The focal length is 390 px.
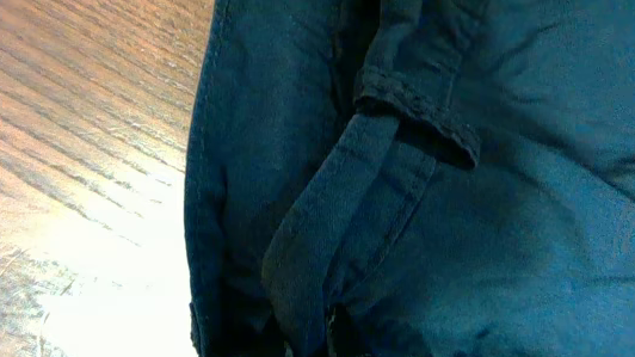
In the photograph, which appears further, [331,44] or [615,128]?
[615,128]

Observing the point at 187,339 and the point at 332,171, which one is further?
the point at 187,339

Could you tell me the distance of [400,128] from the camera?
0.446 feet

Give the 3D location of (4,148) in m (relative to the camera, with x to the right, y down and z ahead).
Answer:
(-0.106, -0.010, 0.128)

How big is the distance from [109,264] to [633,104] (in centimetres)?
20.8

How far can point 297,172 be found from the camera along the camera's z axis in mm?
130

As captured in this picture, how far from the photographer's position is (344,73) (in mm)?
133

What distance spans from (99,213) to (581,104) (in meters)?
0.183

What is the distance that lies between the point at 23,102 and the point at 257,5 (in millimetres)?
85

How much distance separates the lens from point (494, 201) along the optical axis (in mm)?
144

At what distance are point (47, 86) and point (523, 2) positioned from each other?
169 mm

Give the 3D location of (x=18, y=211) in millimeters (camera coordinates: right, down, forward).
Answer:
(-103, 12, 131)

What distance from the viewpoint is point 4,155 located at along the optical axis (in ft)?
0.420

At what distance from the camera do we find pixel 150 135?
0.444 feet

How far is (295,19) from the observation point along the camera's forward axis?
5.07 inches

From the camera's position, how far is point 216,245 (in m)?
0.126

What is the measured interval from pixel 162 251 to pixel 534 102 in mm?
148

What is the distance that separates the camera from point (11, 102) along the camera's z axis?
0.127 meters

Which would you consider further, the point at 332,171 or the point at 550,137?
the point at 550,137

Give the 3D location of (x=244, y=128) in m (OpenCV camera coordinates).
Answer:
(-0.024, -0.016, 0.127)
